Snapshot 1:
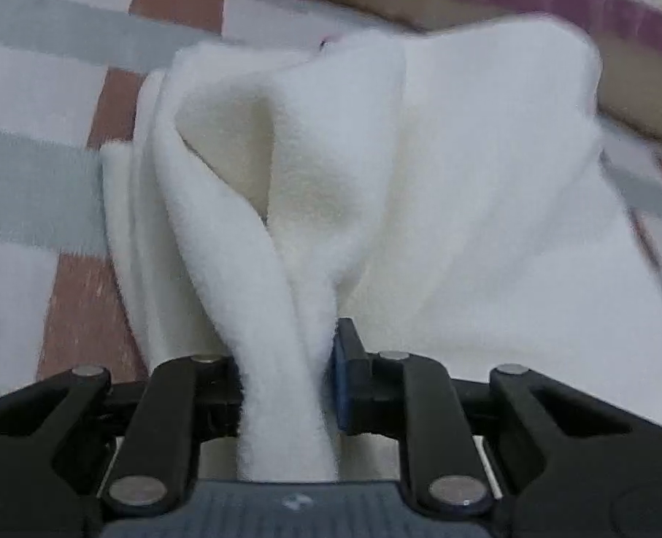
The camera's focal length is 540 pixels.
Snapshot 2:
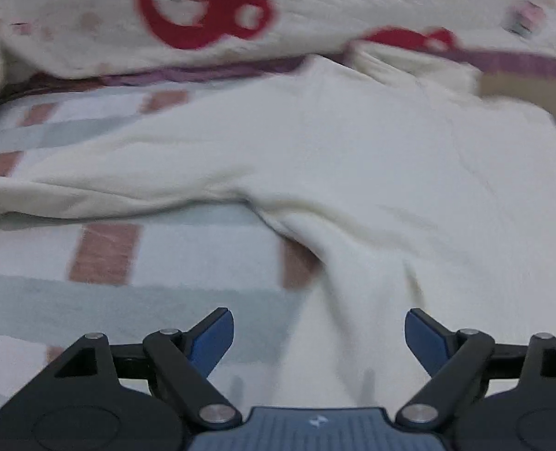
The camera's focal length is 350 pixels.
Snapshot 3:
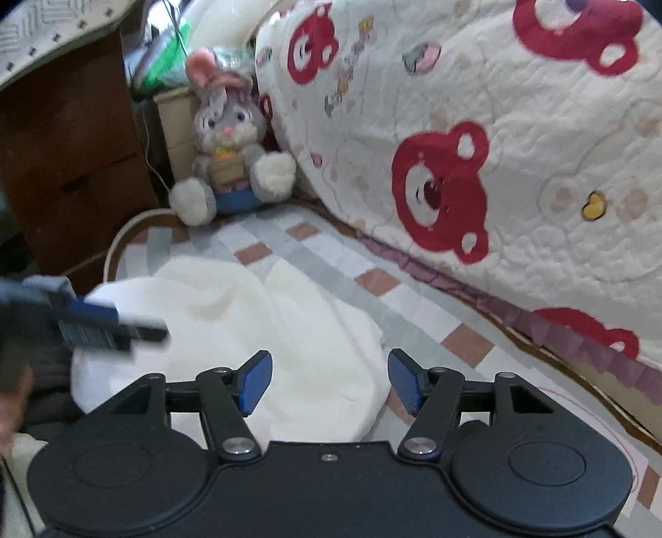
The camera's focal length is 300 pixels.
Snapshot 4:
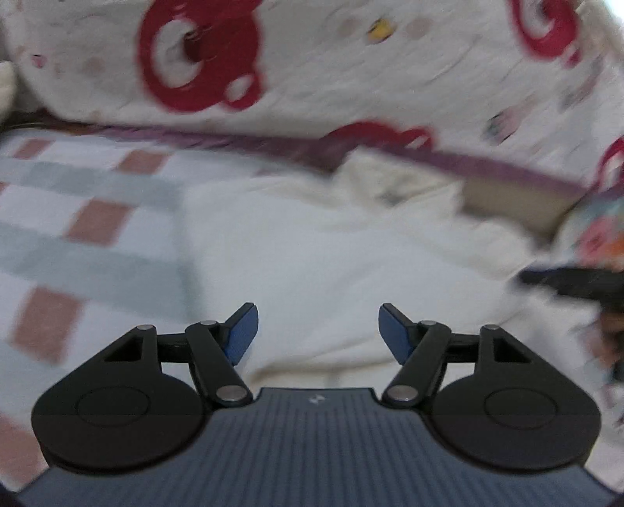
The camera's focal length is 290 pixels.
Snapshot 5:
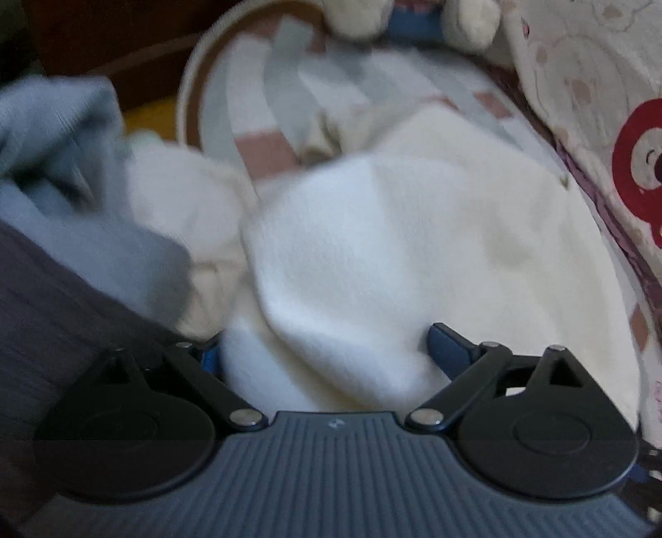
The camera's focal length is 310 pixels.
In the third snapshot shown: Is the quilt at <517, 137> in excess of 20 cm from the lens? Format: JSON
{"result": true}
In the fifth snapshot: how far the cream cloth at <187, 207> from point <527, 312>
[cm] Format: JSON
{"result_cm": 24.1}
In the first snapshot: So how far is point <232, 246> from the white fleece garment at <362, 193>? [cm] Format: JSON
{"result_cm": 3.9}
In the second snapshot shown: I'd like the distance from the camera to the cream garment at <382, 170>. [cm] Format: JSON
{"result_cm": 36.2}
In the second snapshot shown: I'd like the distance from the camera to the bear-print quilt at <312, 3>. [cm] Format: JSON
{"result_cm": 43.7}
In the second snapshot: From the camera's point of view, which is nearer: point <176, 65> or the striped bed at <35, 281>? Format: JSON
{"result": "striped bed at <35, 281>"}
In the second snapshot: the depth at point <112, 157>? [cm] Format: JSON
{"result_cm": 36.1}
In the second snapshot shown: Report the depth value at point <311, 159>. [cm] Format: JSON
{"result_cm": 36.9}
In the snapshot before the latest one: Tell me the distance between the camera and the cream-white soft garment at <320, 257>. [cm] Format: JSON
{"result_cm": 28.4}
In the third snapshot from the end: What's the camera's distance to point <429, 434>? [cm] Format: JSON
{"result_cm": 6.1}
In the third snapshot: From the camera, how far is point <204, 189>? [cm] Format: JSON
{"result_cm": 65.0}
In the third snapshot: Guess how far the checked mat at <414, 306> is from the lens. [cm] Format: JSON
{"result_cm": 51.0}
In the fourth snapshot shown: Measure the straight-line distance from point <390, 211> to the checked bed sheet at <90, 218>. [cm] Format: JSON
{"result_cm": 38.9}
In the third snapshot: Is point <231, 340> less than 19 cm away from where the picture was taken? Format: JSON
{"result": false}
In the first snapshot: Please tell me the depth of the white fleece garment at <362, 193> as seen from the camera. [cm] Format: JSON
{"result_cm": 15.1}
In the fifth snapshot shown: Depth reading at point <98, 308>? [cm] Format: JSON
{"result_cm": 9.6}
